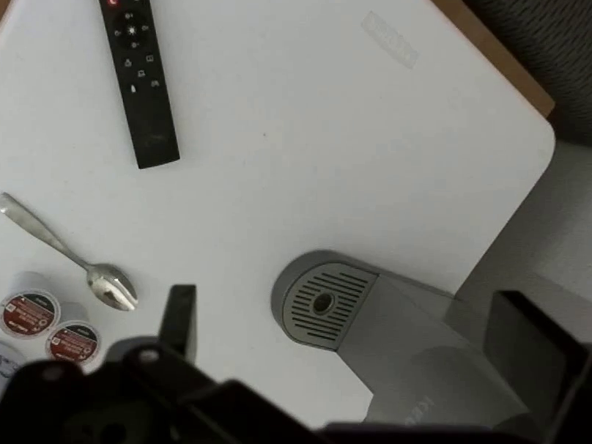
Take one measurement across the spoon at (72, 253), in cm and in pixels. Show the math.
Actual span ≈ 15.1 cm
Opposite edges: (3, 193), (135, 307)
Apparent span = √((135 - 3)² + (307 - 193)²) = 174 px
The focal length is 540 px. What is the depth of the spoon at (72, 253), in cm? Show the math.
Depth = focal length · actual span / apparent span = 540 · 15.1 / 174 = 46.9 cm
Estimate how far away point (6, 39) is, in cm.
40.3
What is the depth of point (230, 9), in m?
0.455
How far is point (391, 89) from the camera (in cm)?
54.7
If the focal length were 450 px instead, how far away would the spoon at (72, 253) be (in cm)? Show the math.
Depth = focal length · actual span / apparent span = 450 · 15.1 / 174 = 39.1 cm
